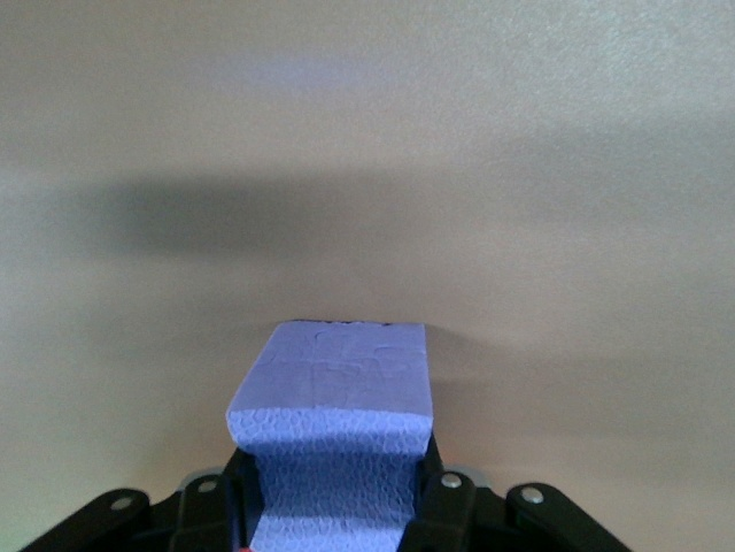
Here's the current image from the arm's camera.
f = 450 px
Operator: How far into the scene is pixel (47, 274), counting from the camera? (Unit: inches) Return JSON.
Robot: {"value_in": 7.4}
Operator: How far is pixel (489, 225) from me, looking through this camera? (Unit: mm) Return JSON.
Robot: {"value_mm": 159}
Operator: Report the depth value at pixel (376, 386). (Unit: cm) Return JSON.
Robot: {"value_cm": 13.5}
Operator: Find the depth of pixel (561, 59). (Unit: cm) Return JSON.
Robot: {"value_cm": 13.8}
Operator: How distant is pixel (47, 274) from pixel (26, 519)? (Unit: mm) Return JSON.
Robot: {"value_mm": 155}
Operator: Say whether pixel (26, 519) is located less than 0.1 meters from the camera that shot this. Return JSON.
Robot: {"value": false}
